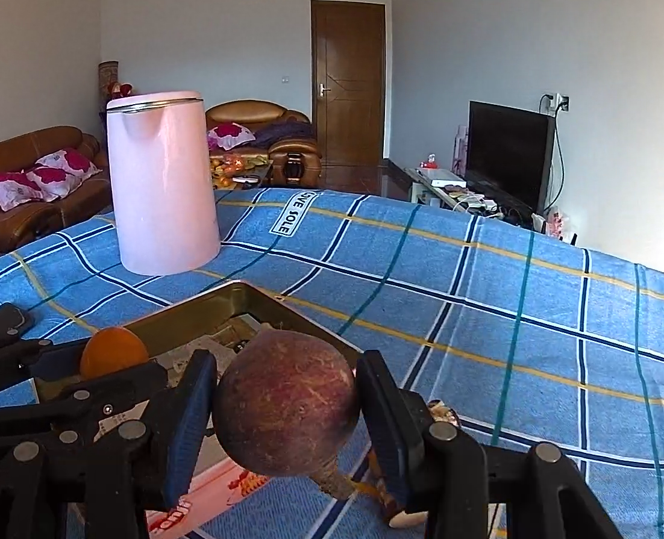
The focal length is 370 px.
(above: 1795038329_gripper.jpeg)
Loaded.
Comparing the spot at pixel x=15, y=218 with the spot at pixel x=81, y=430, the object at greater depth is the spot at pixel x=15, y=218.
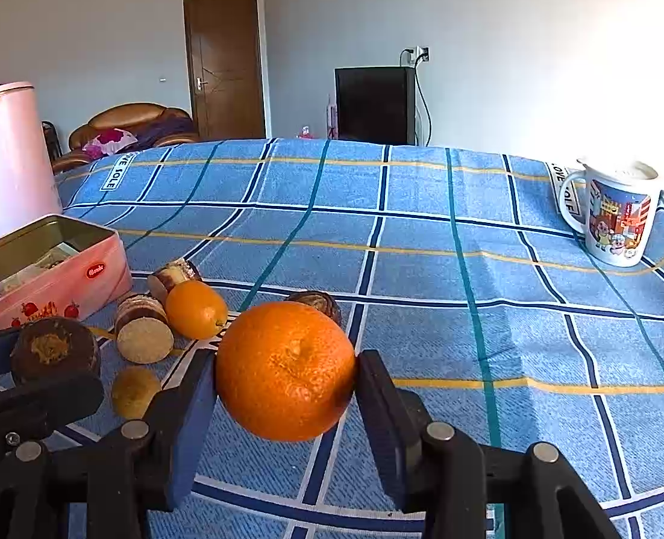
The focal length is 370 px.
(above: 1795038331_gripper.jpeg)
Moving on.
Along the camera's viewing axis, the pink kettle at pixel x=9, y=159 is 332 mm out.
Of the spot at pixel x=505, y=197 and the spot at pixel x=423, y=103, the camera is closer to the spot at pixel x=505, y=197.
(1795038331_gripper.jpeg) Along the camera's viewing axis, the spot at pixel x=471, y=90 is 1338 mm out.
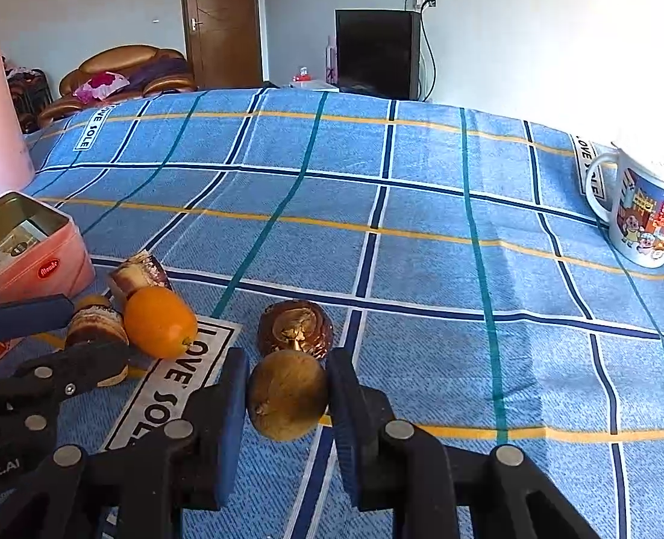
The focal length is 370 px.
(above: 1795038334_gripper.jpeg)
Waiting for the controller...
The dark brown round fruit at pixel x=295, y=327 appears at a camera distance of 170 mm.
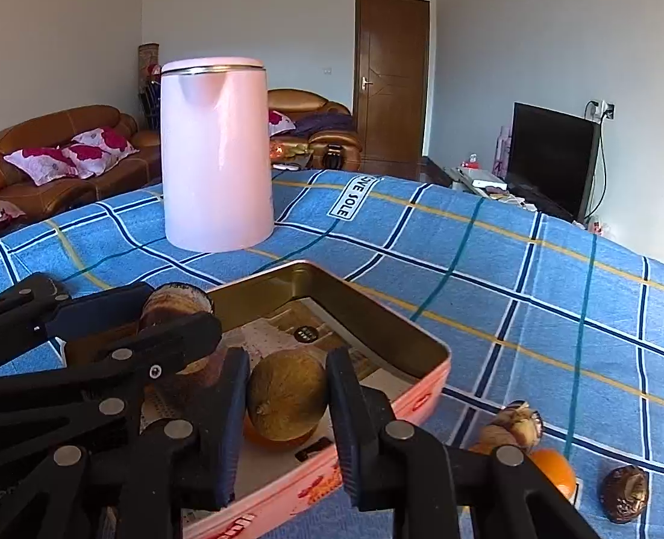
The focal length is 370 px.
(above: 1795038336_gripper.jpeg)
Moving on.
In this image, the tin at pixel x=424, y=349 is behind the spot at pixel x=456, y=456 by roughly 158 mm.
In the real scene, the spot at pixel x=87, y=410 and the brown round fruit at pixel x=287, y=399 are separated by 56 mm, point to point.
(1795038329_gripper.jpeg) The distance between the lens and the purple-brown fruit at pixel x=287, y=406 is 91 mm.
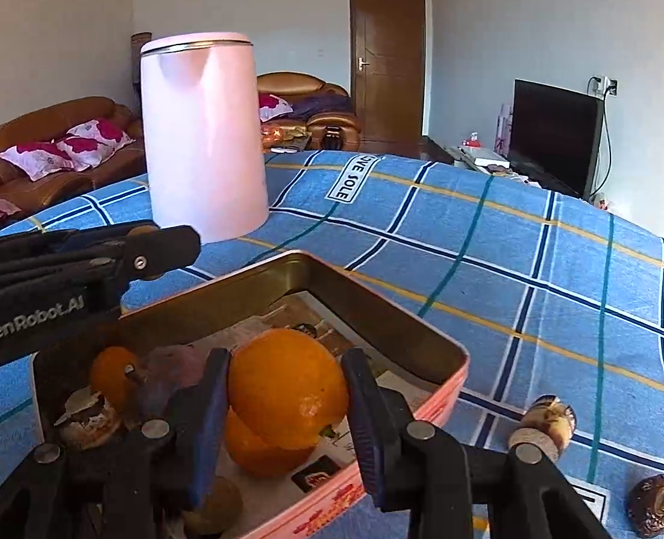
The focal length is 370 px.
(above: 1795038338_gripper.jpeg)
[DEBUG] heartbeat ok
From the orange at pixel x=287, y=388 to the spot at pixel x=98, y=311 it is 57 mm.
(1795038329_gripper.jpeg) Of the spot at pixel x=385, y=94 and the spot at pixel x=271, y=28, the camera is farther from the spot at pixel x=385, y=94.
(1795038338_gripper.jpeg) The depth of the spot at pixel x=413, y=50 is 3749 mm.
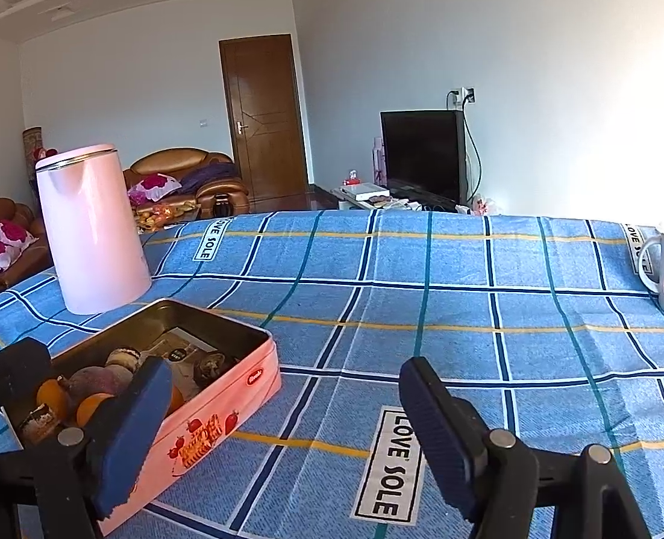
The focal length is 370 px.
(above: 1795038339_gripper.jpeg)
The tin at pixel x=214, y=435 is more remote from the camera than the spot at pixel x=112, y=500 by 165 mm.
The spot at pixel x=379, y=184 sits 2546 mm from the camera.
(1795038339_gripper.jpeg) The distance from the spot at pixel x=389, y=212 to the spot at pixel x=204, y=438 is 381 mm.
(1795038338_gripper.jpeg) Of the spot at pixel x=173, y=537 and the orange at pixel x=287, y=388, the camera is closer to the orange at pixel x=287, y=388.
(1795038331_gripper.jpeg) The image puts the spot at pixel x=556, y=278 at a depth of 283 mm.
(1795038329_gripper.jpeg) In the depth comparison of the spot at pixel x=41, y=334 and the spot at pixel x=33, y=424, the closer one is the spot at pixel x=33, y=424.
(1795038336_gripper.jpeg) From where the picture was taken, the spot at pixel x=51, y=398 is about 80 mm away.
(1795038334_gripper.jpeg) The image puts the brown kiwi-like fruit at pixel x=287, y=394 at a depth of 103 mm.
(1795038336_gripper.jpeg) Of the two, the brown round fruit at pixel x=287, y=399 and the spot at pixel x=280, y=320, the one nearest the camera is the brown round fruit at pixel x=287, y=399.
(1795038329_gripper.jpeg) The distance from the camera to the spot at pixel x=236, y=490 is 174 mm.
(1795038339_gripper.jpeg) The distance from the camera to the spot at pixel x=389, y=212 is 503 mm.
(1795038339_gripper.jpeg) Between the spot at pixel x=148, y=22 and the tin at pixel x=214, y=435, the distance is 4718 mm.
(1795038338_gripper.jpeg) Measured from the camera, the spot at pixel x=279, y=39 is 3547 mm away.
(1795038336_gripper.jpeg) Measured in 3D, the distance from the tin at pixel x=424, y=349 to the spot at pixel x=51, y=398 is 205 mm.
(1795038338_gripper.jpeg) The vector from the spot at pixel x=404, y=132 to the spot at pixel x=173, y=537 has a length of 4622 mm.
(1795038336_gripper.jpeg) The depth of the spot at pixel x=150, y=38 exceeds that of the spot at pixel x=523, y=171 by 1641 mm.
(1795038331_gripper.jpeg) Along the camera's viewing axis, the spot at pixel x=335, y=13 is 2177 mm out.
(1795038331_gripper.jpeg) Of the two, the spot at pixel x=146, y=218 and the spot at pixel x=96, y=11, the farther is the spot at pixel x=96, y=11.
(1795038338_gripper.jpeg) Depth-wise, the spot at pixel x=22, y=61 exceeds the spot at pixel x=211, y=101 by 1595 mm.
